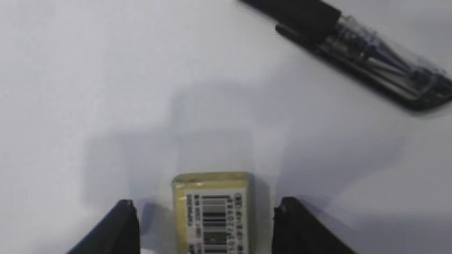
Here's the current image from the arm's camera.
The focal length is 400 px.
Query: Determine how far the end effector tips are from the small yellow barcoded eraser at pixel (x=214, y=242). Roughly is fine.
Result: That's about 1cm.
